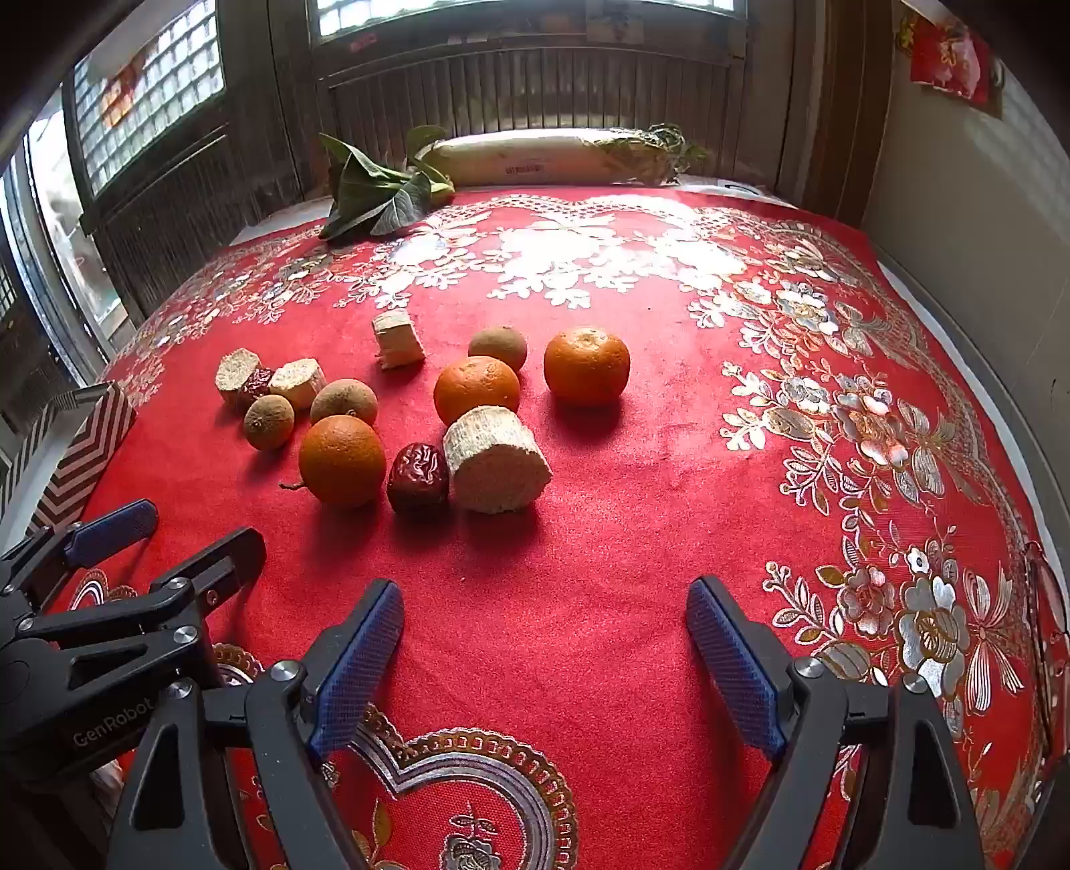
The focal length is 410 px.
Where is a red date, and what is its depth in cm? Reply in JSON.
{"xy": [418, 479], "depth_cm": 13.0}
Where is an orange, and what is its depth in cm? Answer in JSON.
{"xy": [343, 460], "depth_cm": 12.5}
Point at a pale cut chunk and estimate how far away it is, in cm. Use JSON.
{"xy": [497, 460], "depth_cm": 12.2}
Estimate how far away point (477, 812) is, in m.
0.082
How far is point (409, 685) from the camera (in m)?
0.104
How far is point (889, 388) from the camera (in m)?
0.169
